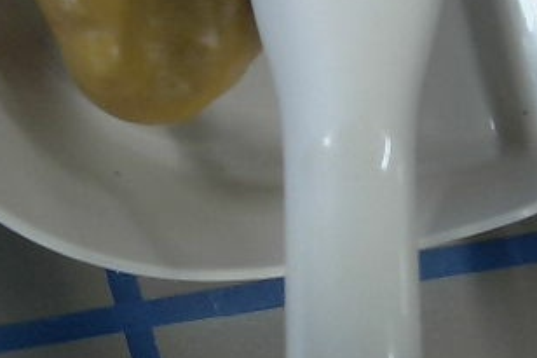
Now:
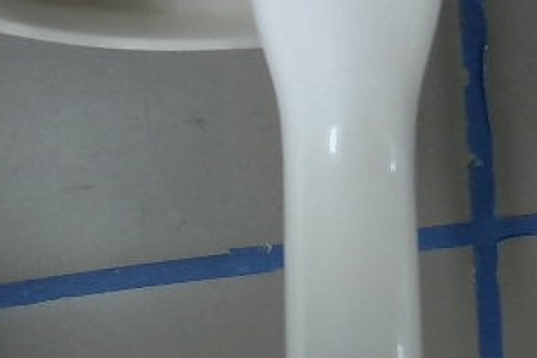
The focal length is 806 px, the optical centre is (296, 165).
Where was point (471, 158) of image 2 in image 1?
out of view
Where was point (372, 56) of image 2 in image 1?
moved
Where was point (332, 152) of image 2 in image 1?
moved
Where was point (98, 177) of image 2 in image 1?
hidden
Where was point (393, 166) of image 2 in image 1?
moved
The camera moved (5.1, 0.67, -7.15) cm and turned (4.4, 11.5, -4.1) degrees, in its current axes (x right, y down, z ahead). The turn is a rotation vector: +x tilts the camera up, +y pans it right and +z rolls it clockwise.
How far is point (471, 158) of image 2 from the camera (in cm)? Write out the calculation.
In image 1: out of view, so can't triangulate
Depth ≈ 31.7 cm
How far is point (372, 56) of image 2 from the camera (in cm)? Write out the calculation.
In image 1: it moved, so can't triangulate
Depth ≈ 12.9 cm
